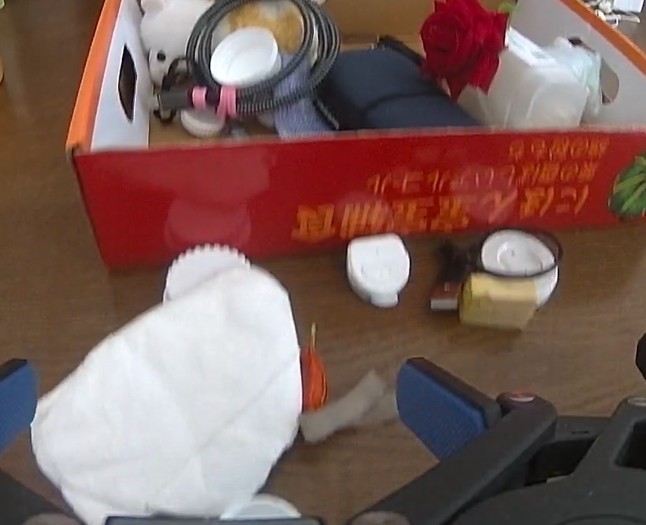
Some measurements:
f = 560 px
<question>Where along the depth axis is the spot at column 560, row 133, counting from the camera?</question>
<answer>about 9.1 in</answer>
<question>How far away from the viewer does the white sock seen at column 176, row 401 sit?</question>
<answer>about 7.6 in</answer>
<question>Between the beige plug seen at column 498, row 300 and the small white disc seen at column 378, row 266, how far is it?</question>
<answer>about 2.2 in</answer>
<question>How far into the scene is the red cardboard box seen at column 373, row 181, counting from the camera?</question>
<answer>about 9.2 in</answer>
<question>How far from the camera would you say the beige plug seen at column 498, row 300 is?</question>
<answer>about 9.1 in</answer>
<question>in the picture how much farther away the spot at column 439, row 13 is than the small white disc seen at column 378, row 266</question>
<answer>about 1.5 in</answer>
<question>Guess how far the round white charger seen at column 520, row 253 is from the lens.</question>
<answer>about 10.4 in</answer>
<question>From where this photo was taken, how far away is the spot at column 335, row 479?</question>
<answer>about 7.7 in</answer>
